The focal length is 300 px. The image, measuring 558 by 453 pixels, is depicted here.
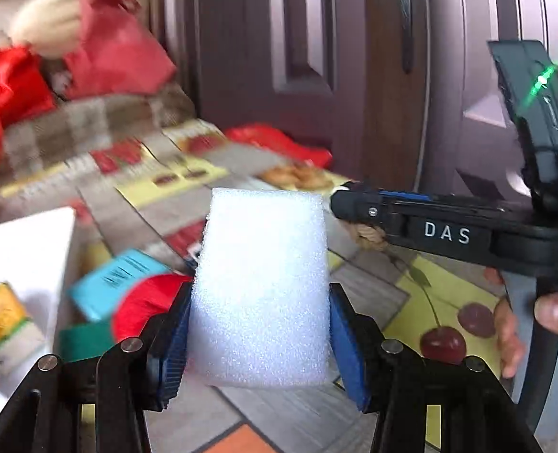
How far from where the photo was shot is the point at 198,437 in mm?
128

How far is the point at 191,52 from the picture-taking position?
741mm

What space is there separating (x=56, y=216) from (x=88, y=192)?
0.546ft

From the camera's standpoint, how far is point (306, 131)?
31.57 inches

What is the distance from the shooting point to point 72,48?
57.5cm

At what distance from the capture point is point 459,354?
170 millimetres

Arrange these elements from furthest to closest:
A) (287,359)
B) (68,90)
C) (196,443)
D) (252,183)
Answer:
(68,90) > (252,183) > (196,443) > (287,359)

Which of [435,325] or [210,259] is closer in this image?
[210,259]

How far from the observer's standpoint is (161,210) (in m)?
0.35

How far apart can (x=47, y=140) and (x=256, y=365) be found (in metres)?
0.76

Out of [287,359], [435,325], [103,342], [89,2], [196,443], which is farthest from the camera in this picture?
[89,2]

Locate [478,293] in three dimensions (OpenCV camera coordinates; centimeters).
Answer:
(18.3, 6.1, 21.9)

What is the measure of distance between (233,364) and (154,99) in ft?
2.47

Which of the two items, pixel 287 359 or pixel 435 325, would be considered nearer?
pixel 287 359

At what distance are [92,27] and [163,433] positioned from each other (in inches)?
32.26

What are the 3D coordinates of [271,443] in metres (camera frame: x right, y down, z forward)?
(-0.002, 0.118, 0.129)

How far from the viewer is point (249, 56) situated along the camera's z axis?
832mm

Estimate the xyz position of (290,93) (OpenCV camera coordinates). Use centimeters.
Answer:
(3.8, -38.3, 78.9)

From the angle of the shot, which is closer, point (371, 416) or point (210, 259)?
point (210, 259)

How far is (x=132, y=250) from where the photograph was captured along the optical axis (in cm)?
23.1

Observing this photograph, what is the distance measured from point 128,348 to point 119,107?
743 mm

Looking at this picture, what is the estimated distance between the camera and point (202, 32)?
696 mm

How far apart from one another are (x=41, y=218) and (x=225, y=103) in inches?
28.37
